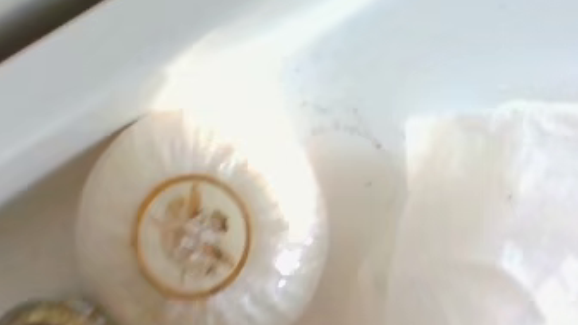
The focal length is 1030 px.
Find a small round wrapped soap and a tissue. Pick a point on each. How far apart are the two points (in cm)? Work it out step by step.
Small round wrapped soap: at (203, 234), depth ~ 24.7 cm
Tissue: at (561, 279), depth ~ 23.7 cm
Gap across the image ~ 8.3 cm
Depth gap = 24.7 - 23.7 = 1.0 cm
Distance = sqrt(gap across the image**2 + depth gap**2) = sqrt(8.3**2 + 1.0**2) = 8.4 cm
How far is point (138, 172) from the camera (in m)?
0.250
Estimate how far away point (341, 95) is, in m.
0.279
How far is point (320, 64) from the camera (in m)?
0.280
